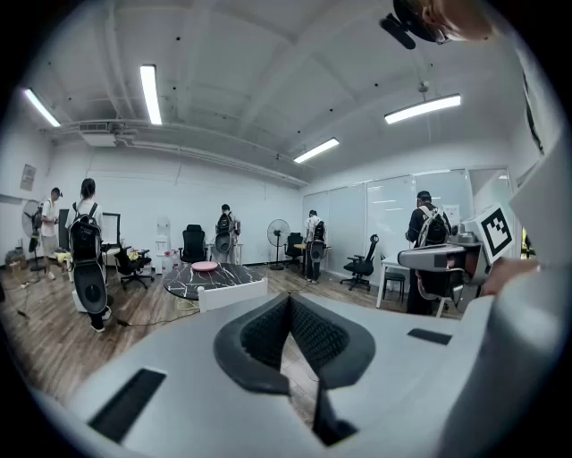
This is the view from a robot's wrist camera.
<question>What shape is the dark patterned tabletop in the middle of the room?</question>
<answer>The dark tabletop is round.</answer>
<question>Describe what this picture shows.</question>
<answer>A wide fisheye view past a gripper shows several people with backpacks standing around a white-walled room with a wood-look floor, office chairs and tables.</answer>
<question>distance from camera to the surface at (x=276, y=199)? Give it in feet.</question>
<answer>14.0 ft</answer>
<question>does the camera sit more than 1.8 ft from the table at (x=192, y=278)
(Y/N)</question>
<answer>Y</answer>
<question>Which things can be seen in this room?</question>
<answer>There are people wearing backpacks, office chairs, tables, fans, ceiling lights and a gripper in the foreground.</answer>
